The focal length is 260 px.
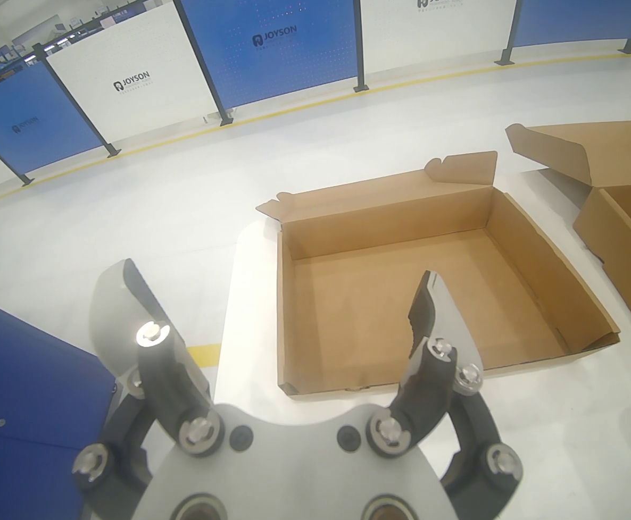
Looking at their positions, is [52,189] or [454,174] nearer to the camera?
[454,174]

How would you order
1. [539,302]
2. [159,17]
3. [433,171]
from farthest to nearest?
[159,17] > [433,171] > [539,302]

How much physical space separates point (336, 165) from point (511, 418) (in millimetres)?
1911

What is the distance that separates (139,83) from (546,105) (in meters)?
3.833

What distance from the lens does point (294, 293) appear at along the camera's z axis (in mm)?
371

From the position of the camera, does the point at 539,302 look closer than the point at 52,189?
Yes

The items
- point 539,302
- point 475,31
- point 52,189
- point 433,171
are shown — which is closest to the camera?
point 539,302

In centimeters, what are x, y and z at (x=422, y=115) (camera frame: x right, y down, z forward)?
(92.1, -123.9, 219.8)

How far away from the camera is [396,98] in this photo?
2500mm

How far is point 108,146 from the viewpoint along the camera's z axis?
2969 millimetres

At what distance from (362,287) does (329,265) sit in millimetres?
64

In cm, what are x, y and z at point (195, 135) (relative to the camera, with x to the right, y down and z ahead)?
(-139.0, -145.0, 282.9)

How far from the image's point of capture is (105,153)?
305.8 cm

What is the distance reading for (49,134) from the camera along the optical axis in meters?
2.741

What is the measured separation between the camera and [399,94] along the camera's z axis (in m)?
2.546

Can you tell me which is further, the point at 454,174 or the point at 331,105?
the point at 331,105

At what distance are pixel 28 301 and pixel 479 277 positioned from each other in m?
2.569

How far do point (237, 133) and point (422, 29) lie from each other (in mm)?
2075

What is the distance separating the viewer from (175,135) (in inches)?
116.31

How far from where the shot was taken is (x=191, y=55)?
7.768 feet

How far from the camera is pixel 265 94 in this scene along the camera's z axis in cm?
273.9

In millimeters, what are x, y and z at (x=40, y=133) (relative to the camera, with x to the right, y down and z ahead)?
(-3427, -1583, 2708)

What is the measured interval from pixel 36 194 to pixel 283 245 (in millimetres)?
4237
